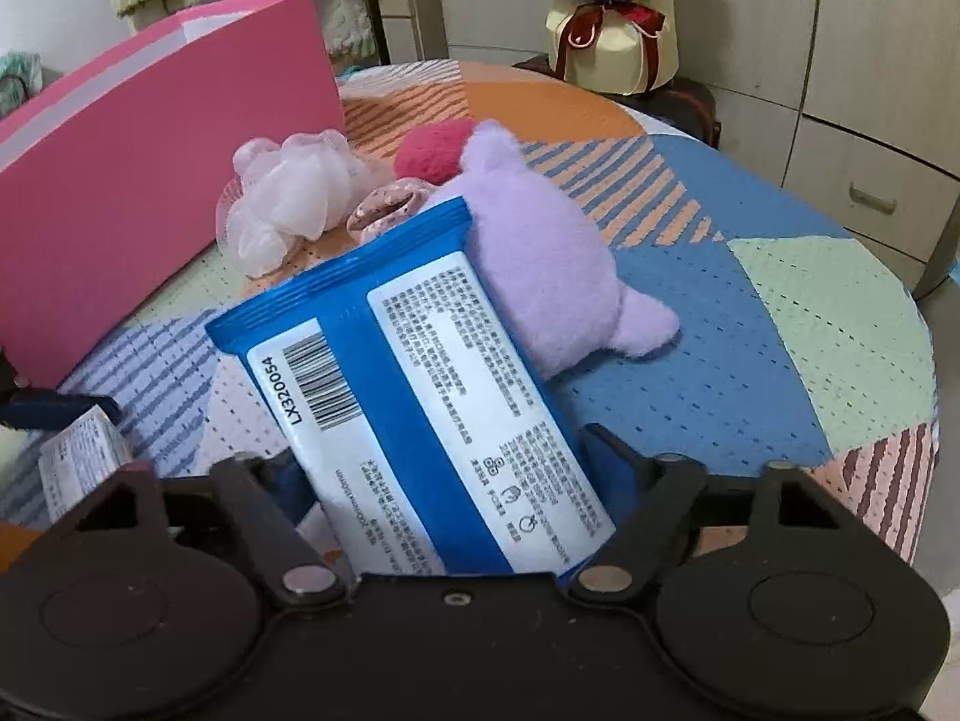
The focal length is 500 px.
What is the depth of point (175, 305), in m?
0.23
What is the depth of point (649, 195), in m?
0.26
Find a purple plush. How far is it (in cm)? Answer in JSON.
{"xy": [544, 260], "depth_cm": 15.2}
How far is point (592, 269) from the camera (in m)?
0.16
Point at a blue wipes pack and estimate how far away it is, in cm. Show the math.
Location: (432, 449)
Endpoints: (311, 484), (532, 372)
Apparent size = √((532 - 311)² + (484 - 372)²) = 248 px
Physical size ≈ 5.8 cm
Depth = focal length × physical size / apparent size = 500 × 5.8 / 248 = 11.7 cm
